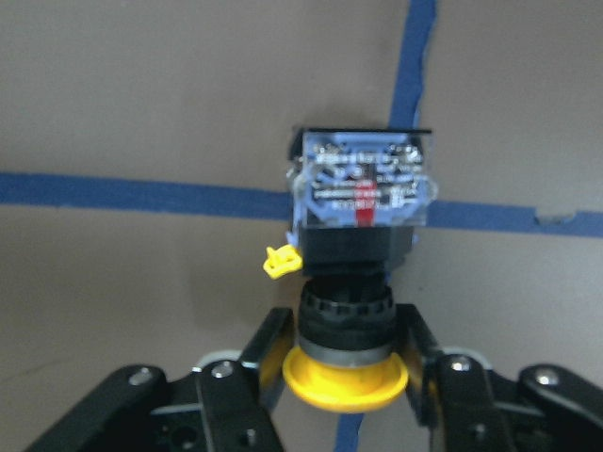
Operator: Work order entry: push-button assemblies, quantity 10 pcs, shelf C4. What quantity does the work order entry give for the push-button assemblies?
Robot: The work order gives a quantity of 10 pcs.
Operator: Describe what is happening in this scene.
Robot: A gripper with two dark fingers is holding a part that looks like a push-button switch, with a wide round head and a boxy housing. Beneath it is a plain flat surface marked with crossing strips of tape.
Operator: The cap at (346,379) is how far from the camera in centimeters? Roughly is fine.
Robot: About 12 cm
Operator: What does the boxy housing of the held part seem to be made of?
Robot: It seems to be made of plastic, partly clear and partly dark.
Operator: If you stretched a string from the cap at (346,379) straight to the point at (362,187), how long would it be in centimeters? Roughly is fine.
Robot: About 5 cm
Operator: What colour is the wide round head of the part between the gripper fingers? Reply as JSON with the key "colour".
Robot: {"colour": "yellow"}
